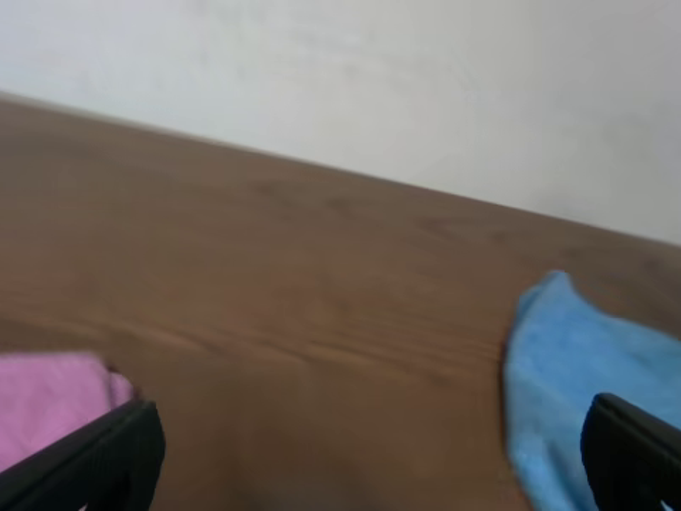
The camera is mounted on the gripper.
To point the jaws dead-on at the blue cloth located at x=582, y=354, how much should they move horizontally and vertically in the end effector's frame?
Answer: Shift 19.4 cm right and 18.6 cm down.
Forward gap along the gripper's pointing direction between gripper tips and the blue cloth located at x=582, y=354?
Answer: It's 25.9 cm.
